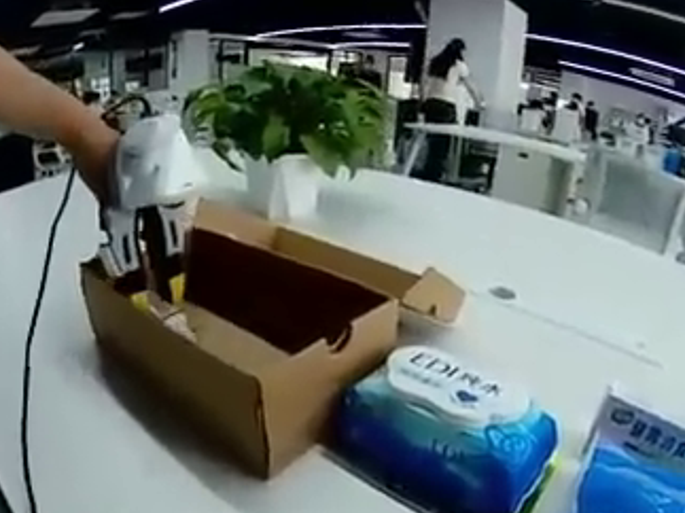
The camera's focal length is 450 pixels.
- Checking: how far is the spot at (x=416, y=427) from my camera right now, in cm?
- 27.8 cm
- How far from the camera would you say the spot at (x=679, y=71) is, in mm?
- 4616 mm
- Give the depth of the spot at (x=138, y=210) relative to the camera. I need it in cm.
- 39.0 cm
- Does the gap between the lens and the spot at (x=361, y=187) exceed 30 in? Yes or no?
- yes
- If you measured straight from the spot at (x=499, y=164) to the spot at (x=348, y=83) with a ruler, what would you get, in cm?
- 269.9 cm
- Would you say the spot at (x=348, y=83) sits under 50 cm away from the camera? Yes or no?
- no
